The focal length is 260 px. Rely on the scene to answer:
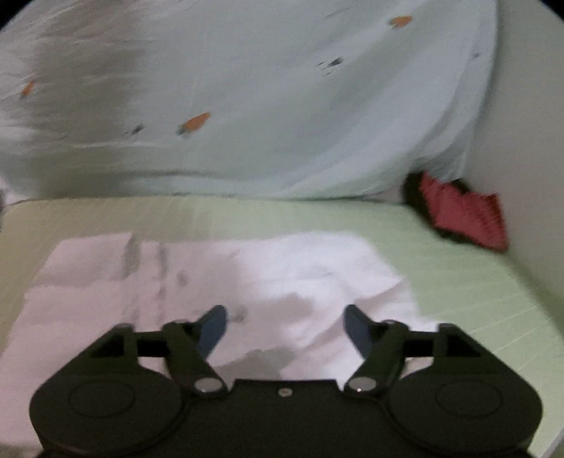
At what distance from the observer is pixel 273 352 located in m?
0.230

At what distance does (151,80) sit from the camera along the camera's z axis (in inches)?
14.54

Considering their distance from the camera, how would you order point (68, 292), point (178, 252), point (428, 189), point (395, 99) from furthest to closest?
point (428, 189), point (395, 99), point (178, 252), point (68, 292)

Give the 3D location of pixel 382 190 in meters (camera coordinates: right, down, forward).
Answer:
(0.256, -0.155, 0.666)

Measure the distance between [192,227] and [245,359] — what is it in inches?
10.63

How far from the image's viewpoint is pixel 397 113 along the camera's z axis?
0.519 meters

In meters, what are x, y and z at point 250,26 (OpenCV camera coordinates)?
(-0.069, -0.402, 0.348)

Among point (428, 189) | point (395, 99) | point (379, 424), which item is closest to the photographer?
point (379, 424)

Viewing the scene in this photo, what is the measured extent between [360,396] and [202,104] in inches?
20.45

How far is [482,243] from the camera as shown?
0.521 metres

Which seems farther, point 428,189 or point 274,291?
point 428,189

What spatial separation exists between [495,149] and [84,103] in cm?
105.6

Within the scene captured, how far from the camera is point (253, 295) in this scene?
11.58 inches

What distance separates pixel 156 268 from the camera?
0.305 m

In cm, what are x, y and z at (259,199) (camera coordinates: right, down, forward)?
(-6.4, -10.6, 57.6)

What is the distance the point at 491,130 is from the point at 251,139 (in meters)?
0.708

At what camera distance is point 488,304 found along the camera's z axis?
1.153 feet

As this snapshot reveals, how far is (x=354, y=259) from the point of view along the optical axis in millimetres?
379

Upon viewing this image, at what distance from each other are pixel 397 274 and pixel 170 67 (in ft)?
1.743

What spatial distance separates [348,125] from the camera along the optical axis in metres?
0.522

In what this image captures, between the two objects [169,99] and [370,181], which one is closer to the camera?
[169,99]

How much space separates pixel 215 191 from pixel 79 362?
21.19 inches

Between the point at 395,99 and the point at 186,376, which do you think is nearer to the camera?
the point at 186,376
